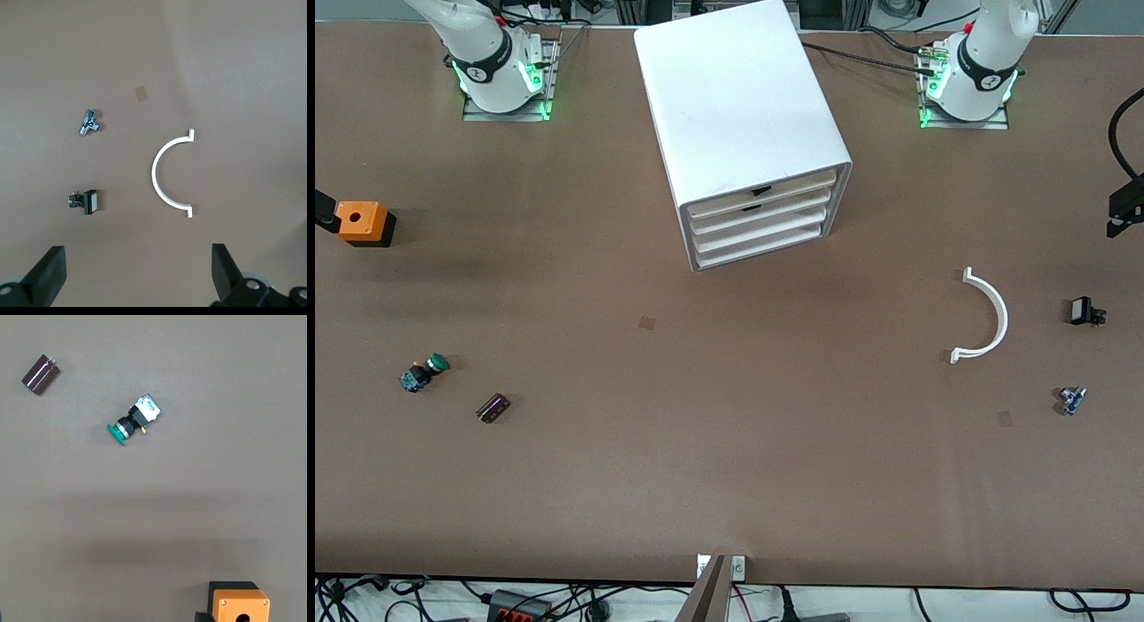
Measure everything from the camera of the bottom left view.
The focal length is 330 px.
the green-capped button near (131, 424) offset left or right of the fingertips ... 3 centimetres right
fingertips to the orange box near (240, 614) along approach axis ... 32 centimetres
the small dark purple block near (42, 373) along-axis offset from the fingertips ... 33 centimetres
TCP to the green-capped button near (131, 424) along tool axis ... 34 centimetres
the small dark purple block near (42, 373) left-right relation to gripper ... left
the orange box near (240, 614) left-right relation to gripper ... right
